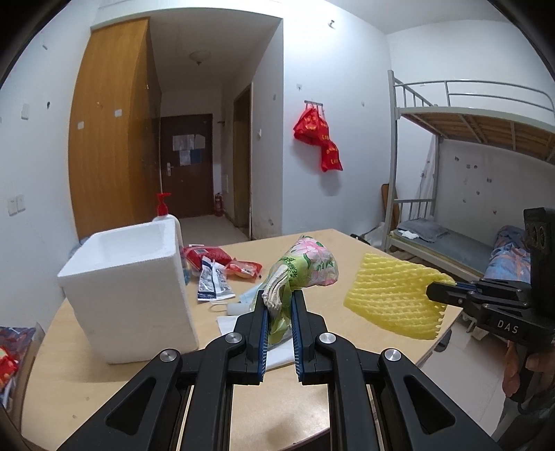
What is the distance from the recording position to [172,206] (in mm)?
3772

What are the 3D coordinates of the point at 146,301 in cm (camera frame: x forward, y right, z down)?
(21.6, -16.0, 7.3)

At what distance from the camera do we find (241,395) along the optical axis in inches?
8.32

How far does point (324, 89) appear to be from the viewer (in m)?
1.63

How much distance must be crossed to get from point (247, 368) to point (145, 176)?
8.404 feet

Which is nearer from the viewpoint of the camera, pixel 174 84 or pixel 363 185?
pixel 363 185

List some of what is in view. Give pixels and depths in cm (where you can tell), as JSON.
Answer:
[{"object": "face mask", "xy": [251, 292]}, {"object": "foam box", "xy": [128, 284], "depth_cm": 19.9}, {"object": "pump bottle", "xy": [163, 208], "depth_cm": 45.8}, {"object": "bunched floral plastic bag", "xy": [308, 267], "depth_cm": 12.5}, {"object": "wooden table", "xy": [114, 377]}, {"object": "bunk bed", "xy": [462, 247]}]

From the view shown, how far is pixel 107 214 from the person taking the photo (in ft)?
4.25

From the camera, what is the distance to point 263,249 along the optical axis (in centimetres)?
64.0

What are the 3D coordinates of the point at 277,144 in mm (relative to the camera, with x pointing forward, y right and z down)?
(1761, -9, -861)

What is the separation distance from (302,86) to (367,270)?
1950 mm

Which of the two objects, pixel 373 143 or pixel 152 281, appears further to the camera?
pixel 373 143

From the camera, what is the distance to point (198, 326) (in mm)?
326

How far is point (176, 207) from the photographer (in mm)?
3818

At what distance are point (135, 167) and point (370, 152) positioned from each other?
7.923ft

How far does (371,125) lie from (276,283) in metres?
2.53

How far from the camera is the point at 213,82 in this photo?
9.443 ft
